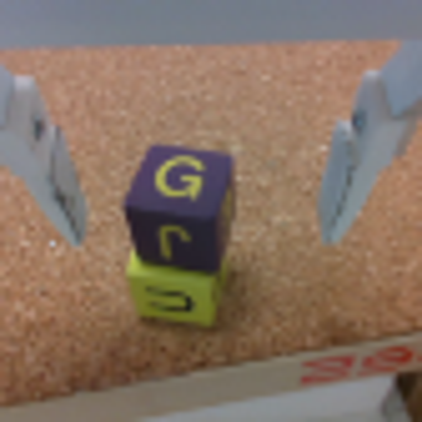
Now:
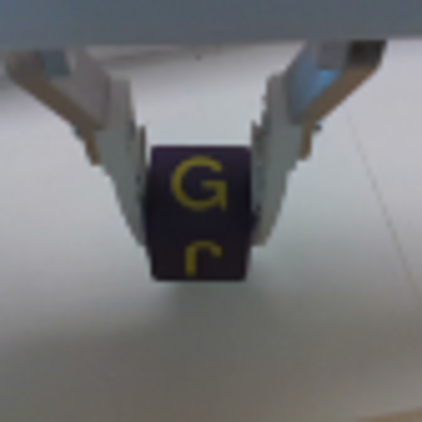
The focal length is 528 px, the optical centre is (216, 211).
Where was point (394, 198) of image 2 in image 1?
out of view
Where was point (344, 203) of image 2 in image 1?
out of view
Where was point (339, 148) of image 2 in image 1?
out of view
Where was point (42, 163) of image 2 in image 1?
out of view
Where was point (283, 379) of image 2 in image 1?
out of view
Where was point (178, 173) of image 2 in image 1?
moved
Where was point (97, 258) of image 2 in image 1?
out of view
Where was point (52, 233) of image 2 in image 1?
out of view
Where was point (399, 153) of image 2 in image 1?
out of view
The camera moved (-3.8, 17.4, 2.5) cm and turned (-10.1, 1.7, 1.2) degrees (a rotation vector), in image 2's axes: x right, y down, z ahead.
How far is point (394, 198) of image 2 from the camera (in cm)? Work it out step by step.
Match in image 1: out of view, so can't triangulate
Depth ≈ 23.9 cm
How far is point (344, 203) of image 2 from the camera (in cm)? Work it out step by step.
Match in image 1: out of view, so can't triangulate
Depth ≈ 23.9 cm
